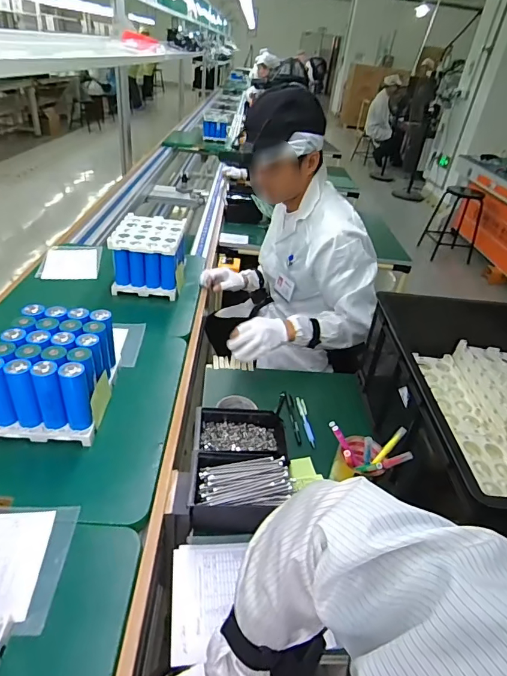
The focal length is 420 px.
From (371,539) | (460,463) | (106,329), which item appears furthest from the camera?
(106,329)

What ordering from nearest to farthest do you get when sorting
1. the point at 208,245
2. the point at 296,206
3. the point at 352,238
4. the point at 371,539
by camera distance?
the point at 371,539 → the point at 352,238 → the point at 296,206 → the point at 208,245

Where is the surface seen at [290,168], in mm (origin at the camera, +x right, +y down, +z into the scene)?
(88, -407, 1006)

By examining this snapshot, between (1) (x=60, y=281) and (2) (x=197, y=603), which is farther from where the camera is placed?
(1) (x=60, y=281)

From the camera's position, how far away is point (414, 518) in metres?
0.33

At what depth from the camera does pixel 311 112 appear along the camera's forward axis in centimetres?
97.2

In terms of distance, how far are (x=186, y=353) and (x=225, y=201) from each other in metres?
1.23

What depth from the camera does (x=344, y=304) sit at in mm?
1064

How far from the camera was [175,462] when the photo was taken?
2.439 ft

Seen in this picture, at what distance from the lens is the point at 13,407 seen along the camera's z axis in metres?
0.71

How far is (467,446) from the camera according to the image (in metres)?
0.78

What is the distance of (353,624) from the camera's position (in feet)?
1.08

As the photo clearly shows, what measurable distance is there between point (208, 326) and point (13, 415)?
101.0 cm

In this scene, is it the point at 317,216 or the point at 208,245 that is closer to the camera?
the point at 317,216

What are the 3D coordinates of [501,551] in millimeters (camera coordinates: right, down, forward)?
(165, 142, 280)

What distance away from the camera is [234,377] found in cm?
102.1

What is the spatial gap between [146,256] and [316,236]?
1.516 feet

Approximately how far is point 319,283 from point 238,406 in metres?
0.40

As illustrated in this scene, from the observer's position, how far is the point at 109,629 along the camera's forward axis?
531 millimetres

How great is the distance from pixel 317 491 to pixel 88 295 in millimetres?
979

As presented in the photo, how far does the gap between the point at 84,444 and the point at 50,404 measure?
9.2cm

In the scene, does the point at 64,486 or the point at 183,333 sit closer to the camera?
the point at 64,486

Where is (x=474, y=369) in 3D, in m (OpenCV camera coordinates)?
(0.481, 0.068, 0.912)
